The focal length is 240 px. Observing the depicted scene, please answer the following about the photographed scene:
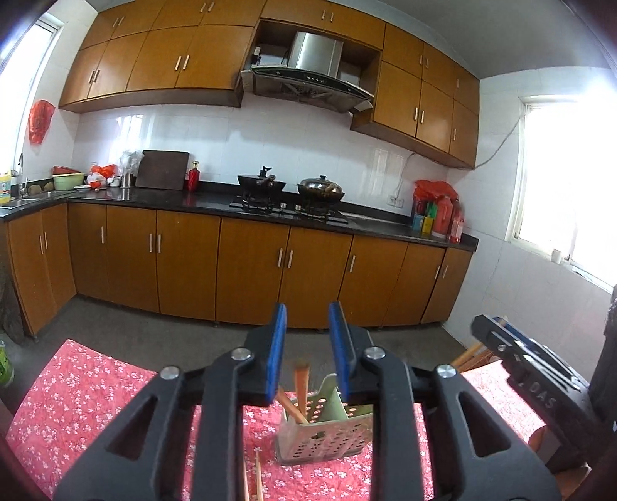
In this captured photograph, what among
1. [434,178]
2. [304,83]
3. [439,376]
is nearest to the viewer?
[439,376]

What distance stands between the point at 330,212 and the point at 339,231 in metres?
0.365

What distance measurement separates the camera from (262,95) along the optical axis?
58.37 inches

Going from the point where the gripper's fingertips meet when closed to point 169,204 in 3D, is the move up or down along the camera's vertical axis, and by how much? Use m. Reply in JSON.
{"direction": "up", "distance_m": 0.295}

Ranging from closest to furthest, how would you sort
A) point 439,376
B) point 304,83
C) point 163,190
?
point 439,376, point 304,83, point 163,190

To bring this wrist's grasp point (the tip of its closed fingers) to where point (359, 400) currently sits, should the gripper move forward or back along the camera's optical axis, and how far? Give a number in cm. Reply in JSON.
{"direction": "back", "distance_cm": 6.6}

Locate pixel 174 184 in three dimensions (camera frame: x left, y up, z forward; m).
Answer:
(0.979, 0.493, 1.499)

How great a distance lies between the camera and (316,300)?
1.468 metres

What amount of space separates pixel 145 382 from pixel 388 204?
2.056 metres

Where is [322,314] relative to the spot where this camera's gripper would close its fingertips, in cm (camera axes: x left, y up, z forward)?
(-9.7, -37.6, 138.4)

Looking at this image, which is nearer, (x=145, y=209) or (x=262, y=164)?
(x=145, y=209)

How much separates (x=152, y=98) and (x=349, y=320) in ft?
7.066

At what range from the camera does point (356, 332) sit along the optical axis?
9.3 cm

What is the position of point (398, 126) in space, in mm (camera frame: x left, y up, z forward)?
(-635, 884, 1414)

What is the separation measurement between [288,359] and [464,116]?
7.649ft

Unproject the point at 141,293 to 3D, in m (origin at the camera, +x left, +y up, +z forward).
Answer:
(1.040, -0.263, 1.205)

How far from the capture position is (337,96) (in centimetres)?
134.0

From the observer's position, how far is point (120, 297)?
1.176m

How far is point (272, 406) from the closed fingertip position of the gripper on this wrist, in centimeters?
29.7

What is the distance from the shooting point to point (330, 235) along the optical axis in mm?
1347

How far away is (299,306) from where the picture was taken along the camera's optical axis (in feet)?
4.779

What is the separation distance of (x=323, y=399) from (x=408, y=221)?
2053mm

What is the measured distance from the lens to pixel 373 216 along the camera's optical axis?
1.959 metres

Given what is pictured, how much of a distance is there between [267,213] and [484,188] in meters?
1.779

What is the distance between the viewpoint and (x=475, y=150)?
159.3 centimetres

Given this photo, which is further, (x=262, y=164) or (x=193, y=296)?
(x=262, y=164)
